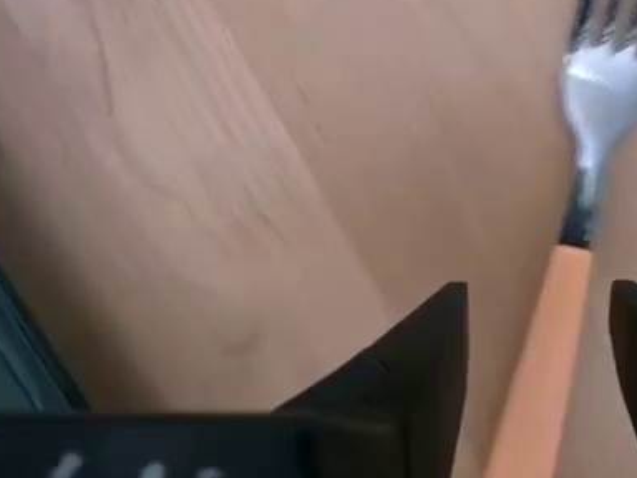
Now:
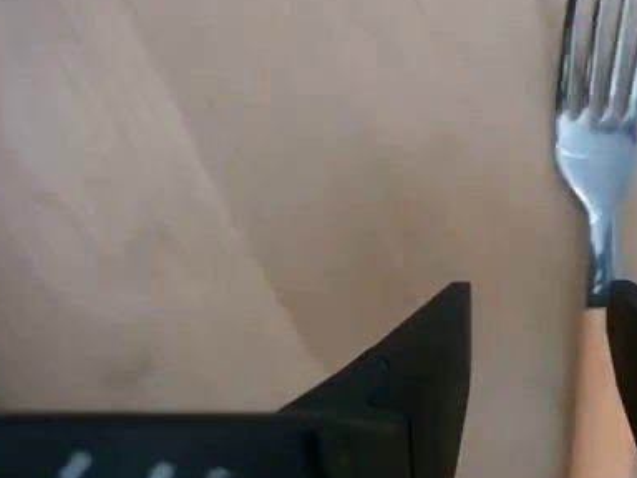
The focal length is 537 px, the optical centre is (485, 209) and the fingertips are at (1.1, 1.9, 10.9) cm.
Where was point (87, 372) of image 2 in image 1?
[211, 349]
